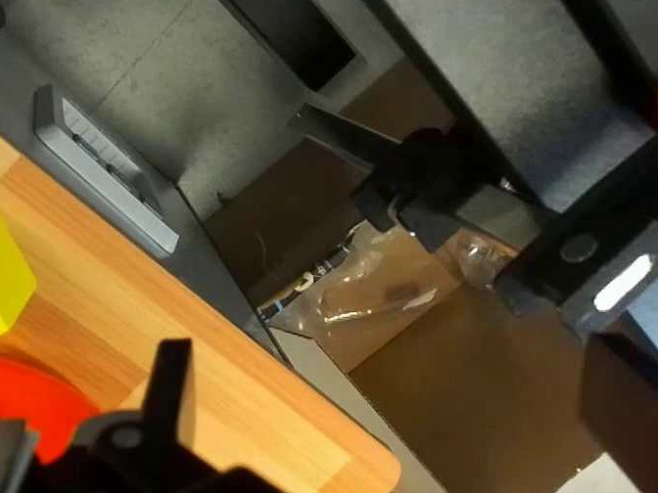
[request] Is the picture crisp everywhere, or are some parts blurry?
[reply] Some parts are blurry
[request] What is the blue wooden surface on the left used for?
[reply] The wooden surface on the left is not blue but a light orange-brown, and its use isn't clear from the photo.
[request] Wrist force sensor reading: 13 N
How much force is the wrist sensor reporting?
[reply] The wrist sensor is reporting 13 N.
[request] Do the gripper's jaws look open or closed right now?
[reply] They look open
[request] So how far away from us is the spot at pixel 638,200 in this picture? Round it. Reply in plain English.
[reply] Around 18 centimetres.
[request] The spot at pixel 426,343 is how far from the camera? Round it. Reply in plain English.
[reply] About 103 centimetres from the camera.
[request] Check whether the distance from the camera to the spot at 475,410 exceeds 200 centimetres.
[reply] No
